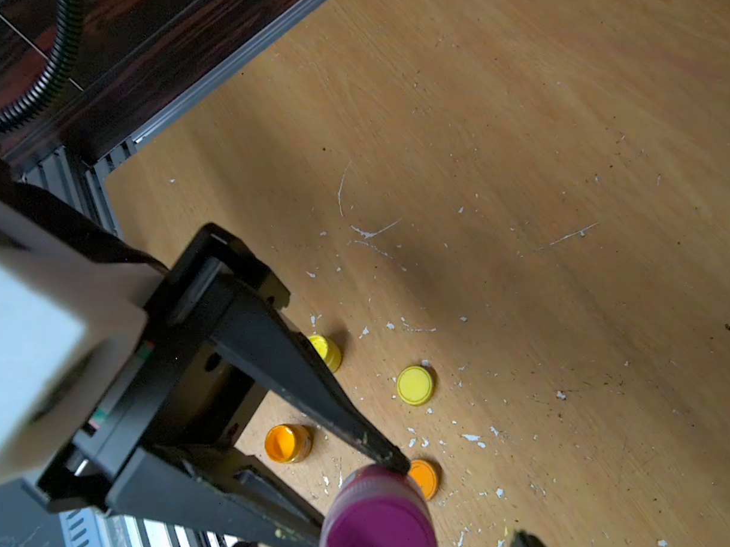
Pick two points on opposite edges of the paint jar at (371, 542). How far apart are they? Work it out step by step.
Physical span ≈ 3.2 cm
Opposite edges: (320, 542), (436, 542)
Apparent span = 436 − 320 = 116 px
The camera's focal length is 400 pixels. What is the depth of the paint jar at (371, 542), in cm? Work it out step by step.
Distance from the camera = focal length × physical span / apparent span = 400 × 3.2 / 116 = 11.0 cm
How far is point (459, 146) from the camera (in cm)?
42.4
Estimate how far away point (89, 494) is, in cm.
13.4
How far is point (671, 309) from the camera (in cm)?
33.1
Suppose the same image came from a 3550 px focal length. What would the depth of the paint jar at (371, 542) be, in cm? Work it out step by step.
Distance from the camera = focal length × physical span / apparent span = 3550 × 3.2 / 116 = 97.9 cm
